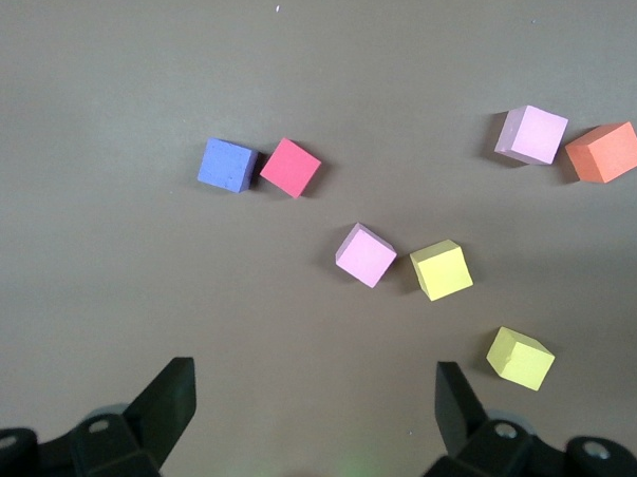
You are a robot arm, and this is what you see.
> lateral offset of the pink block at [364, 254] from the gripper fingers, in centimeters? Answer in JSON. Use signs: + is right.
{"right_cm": 4.2}
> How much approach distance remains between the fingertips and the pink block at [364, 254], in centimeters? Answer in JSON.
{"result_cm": 40.1}
